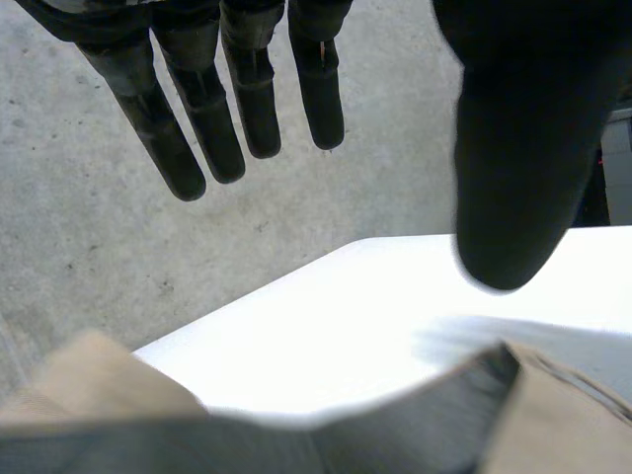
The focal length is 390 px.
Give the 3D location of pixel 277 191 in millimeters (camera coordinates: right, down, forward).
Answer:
(-77, -97, 768)

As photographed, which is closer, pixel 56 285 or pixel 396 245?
pixel 56 285

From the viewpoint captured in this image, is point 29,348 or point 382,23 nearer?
point 29,348

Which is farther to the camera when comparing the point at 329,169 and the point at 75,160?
the point at 329,169

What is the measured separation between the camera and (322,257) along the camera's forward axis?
832 millimetres

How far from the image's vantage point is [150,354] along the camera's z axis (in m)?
0.562

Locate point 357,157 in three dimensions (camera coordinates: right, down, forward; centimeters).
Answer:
(9.7, -19.5, 91.4)

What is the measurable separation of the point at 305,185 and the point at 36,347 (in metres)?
0.530

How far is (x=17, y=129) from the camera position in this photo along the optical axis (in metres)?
0.507

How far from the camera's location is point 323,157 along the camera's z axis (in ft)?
2.777

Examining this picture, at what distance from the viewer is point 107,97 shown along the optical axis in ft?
1.892

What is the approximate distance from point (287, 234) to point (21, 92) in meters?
0.468

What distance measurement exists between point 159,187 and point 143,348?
9.96 inches

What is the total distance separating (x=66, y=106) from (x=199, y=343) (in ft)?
1.269

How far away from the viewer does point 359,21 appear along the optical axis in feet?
3.055

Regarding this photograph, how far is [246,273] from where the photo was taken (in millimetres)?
718

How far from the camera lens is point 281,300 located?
639 mm

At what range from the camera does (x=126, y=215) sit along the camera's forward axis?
59.0cm

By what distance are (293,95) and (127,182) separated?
382mm

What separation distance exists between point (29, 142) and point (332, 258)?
1.745 ft

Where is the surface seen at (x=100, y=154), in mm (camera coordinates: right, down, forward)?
(-320, -127, 569)
